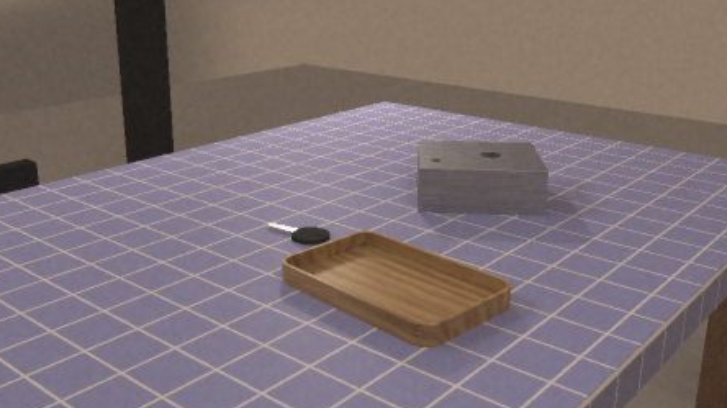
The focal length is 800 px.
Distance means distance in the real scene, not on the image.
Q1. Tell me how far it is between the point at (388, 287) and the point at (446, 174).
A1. about 16 cm

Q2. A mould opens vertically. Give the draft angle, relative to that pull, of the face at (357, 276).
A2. about 90 deg

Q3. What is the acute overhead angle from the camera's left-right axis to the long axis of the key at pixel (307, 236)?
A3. about 34 deg

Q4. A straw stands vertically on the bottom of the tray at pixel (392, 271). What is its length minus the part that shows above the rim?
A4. about 1 cm

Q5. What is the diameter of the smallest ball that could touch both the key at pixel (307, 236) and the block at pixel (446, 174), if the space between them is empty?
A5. about 9 cm

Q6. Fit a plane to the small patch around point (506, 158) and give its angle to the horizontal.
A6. about 1 deg

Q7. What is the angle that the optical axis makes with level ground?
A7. about 19 deg

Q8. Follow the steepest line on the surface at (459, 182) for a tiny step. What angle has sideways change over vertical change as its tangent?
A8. about 0 deg

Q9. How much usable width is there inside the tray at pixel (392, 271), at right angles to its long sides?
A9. about 8 cm

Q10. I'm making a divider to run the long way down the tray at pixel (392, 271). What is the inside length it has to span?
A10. about 12 cm

